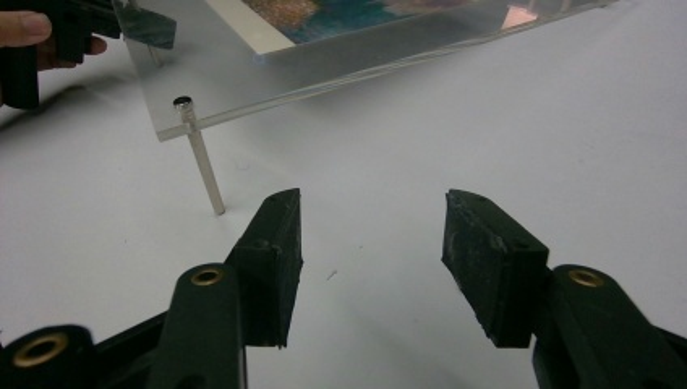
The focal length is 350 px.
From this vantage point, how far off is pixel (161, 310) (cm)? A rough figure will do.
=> Close to 17 cm.
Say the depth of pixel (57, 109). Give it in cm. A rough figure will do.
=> It's 32 cm away.
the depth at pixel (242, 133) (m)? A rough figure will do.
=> About 0.25 m.
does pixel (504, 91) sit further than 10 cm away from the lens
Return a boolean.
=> true
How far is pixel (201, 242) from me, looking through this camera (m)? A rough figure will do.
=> Somewhere near 0.19 m.
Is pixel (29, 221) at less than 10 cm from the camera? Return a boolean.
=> false
